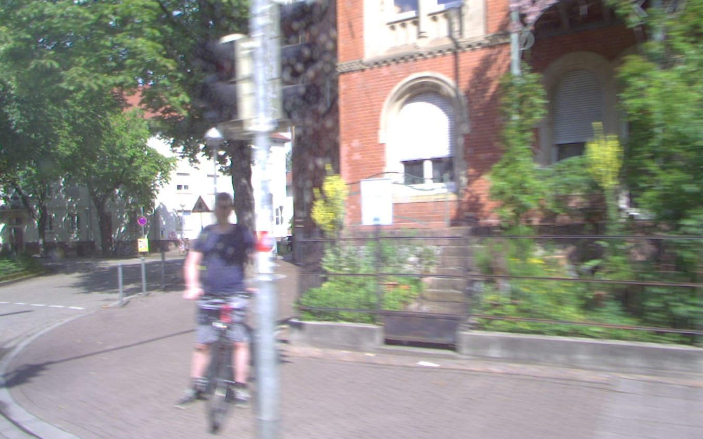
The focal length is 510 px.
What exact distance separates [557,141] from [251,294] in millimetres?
8499

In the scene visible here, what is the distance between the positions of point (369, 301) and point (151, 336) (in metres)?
3.45

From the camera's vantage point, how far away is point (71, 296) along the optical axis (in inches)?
520

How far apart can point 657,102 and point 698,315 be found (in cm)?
290

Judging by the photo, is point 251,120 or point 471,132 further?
point 471,132

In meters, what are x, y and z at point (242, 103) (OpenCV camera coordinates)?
(-0.73, -0.75, 3.50)

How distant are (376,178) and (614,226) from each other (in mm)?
6188

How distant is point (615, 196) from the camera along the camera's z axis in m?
8.18

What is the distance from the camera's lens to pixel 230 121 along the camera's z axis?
11.7 ft

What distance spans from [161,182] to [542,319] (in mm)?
38411

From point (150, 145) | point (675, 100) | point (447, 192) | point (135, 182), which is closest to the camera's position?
point (675, 100)

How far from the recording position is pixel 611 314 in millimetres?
5287

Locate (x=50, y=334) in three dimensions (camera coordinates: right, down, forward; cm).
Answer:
(-483, 177, 825)

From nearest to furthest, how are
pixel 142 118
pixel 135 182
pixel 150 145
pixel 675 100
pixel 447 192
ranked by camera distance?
pixel 675 100
pixel 447 192
pixel 142 118
pixel 135 182
pixel 150 145

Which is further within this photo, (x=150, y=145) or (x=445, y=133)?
(x=150, y=145)

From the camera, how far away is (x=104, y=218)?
40543 millimetres

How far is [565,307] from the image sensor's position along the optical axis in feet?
17.9

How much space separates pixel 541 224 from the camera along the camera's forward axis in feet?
30.7

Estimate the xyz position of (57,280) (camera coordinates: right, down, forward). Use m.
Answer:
(-10.67, 2.12, 18.73)

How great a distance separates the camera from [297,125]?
148 inches

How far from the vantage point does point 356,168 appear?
12523 millimetres

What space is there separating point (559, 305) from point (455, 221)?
18.0 ft

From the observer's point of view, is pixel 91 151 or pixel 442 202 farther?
pixel 91 151
